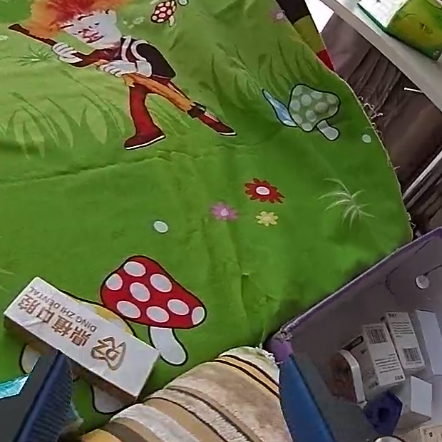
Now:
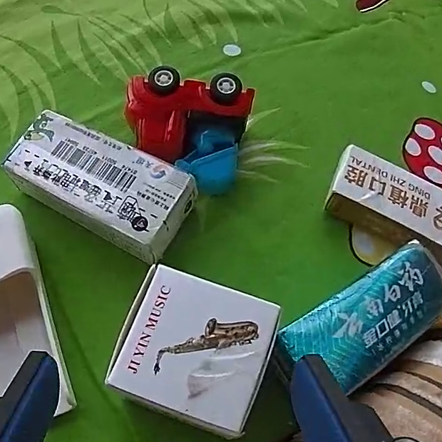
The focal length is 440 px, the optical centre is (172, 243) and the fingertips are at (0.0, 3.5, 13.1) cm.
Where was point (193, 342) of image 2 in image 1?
out of view
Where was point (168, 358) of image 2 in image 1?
out of view
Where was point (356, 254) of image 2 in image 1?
[23, 367]
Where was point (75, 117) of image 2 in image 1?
out of view
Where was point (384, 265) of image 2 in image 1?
[18, 380]
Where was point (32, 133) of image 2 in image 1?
out of view
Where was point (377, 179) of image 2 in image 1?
[47, 309]
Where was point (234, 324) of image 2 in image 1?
out of view
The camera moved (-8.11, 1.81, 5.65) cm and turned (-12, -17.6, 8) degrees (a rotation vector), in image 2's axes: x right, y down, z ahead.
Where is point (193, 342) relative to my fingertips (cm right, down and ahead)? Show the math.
In image 1: out of view, so can't triangulate
Depth by eye ≈ 12.1 cm
Right of the camera = (x − centre x) × depth ÷ focal length = (193 − 172) × 12.1 ÷ 440 = 0.6 cm
Down from the camera = (y − centre y) × depth ÷ focal length = (342 − 243) × 12.1 ÷ 440 = 2.7 cm
From the fingertips = (right, down, depth) − fingertips = (0.6, 2.7, 12.1) − (0.0, 3.5, 13.1) = (0.6, -0.8, -1.0) cm
Is that point where the fingertips would close? yes
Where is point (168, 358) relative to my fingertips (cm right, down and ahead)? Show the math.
In image 1: out of view, so can't triangulate
Depth by eye ≈ 12.0 cm
Right of the camera = (x − centre x) × depth ÷ focal length = (168 − 172) × 12.0 ÷ 440 = -0.1 cm
Down from the camera = (y − centre y) × depth ÷ focal length = (358 − 243) × 12.0 ÷ 440 = 3.1 cm
From the fingertips = (right, down, depth) − fingertips = (-0.1, 3.1, 12.0) − (0.0, 3.5, 13.1) = (-0.1, -0.4, -1.1) cm
Is that point where the fingertips would close? yes
